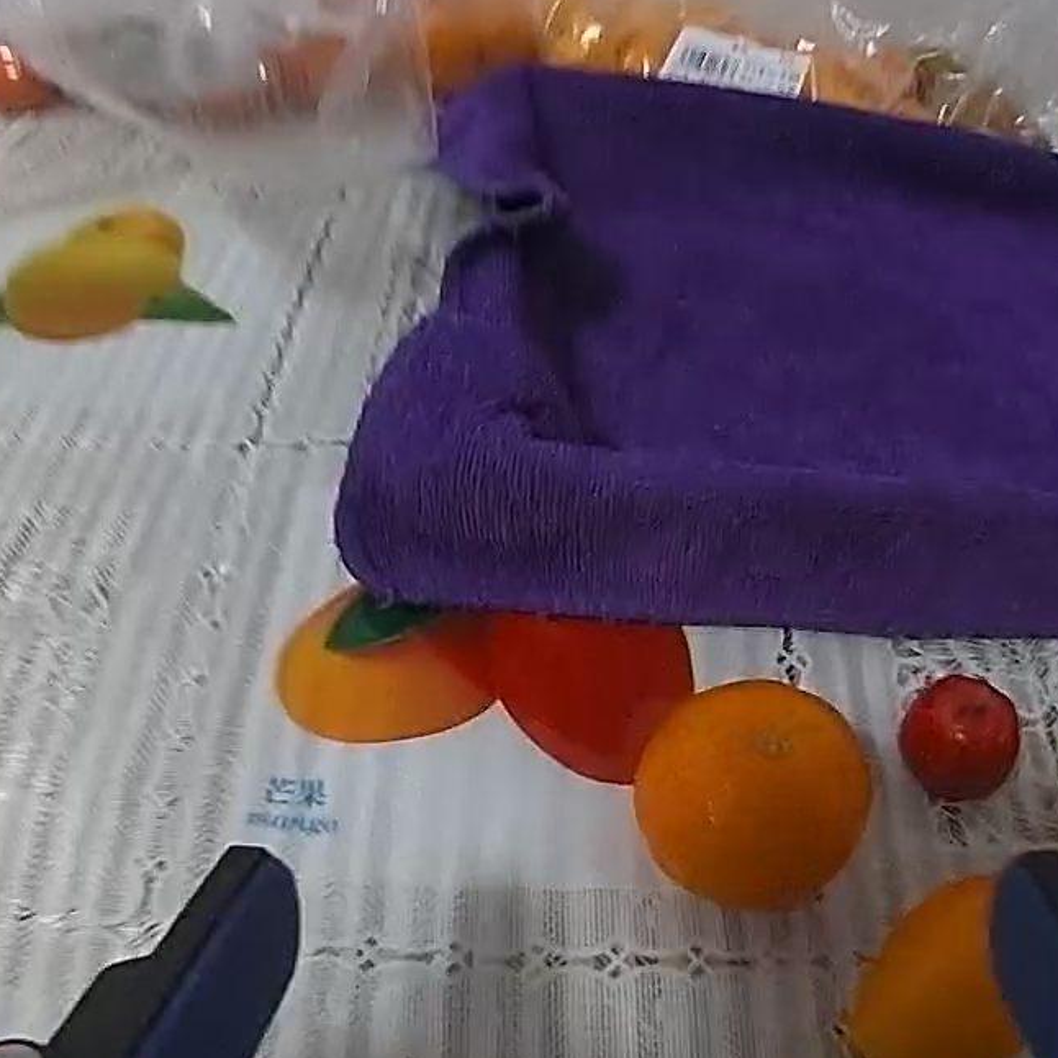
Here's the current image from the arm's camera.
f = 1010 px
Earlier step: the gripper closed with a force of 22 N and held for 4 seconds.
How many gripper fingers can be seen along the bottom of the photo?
Two gripper fingers can be seen.

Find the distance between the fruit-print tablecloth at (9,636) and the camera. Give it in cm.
18.0

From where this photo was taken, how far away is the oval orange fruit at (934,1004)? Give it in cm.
14.2

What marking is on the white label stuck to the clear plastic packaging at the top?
The label has a barcode printed on it.

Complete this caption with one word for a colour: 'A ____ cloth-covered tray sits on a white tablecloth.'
Purple

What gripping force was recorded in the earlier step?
22 N

